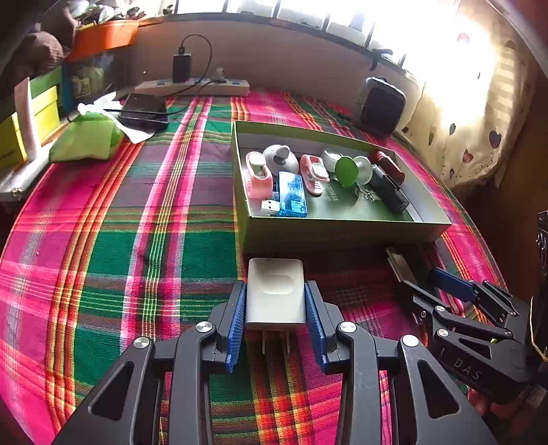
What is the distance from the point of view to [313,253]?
15.8cm

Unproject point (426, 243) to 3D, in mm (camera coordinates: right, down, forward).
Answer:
(184, 13, 204)

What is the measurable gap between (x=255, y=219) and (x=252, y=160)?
82 mm

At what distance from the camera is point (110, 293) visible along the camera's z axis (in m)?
0.102

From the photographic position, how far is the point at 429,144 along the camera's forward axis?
1.684 feet

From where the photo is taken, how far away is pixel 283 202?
0.160 meters

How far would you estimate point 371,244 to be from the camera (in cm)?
17.1

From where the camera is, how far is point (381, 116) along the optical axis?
1.243 feet

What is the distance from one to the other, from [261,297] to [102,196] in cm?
16.9

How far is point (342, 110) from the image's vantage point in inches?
19.46

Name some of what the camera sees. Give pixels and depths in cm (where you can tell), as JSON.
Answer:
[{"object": "green pack", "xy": [85, 140]}, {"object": "phone", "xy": [143, 108]}, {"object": "white wall charger", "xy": [275, 290], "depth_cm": 11.0}, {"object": "green box", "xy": [343, 234], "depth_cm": 14.6}]

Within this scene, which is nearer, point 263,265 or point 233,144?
point 263,265

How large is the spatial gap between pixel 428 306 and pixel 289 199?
135mm

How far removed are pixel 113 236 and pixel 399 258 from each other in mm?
238

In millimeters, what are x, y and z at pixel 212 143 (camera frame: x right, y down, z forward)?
(-71, -105, 224)

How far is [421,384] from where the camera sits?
41 millimetres
